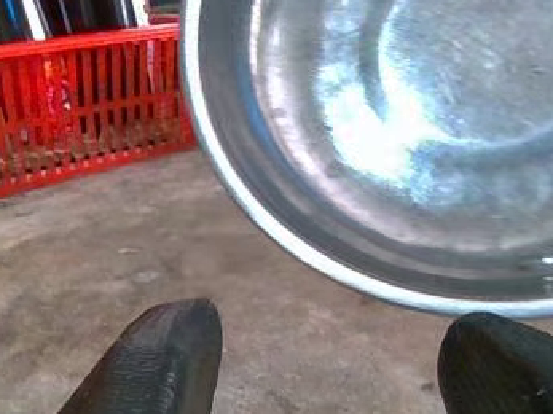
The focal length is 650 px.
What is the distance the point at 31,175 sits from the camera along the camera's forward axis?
0.405 meters

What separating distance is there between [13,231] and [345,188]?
0.766 ft

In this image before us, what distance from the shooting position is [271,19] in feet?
0.552

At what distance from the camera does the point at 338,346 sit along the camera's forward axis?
8.39 inches

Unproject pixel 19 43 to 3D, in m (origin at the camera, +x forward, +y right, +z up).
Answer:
(0.363, -0.139, 0.088)

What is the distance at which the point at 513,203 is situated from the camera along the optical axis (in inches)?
6.25

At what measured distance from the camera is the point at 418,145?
166 millimetres

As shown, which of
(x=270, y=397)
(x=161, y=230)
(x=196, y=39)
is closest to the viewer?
(x=196, y=39)

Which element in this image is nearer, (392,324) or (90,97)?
(392,324)

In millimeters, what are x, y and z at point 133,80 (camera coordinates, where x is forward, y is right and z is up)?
(425, -92, 80)

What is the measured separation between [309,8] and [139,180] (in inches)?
10.38

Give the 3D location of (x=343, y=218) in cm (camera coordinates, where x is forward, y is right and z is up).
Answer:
(16.7, 1.7, -0.3)

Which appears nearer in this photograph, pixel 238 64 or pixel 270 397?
pixel 238 64

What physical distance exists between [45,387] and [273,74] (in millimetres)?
125

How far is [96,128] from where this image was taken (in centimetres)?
42.4

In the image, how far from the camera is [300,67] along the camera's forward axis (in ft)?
0.559

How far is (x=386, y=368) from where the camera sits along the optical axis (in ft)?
0.648

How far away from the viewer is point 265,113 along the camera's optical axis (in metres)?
0.168

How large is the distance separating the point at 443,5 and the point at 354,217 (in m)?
0.058

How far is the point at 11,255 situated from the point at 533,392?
28.6 cm

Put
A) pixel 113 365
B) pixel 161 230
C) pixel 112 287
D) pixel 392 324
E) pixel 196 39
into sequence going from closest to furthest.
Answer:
pixel 113 365 → pixel 196 39 → pixel 392 324 → pixel 112 287 → pixel 161 230

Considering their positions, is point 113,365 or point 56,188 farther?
point 56,188

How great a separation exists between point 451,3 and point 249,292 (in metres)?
0.139
